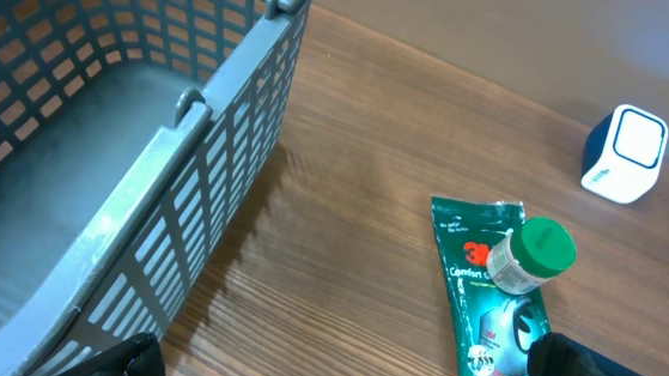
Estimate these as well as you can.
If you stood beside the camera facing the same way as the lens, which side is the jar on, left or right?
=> right
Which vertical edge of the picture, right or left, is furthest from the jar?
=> left
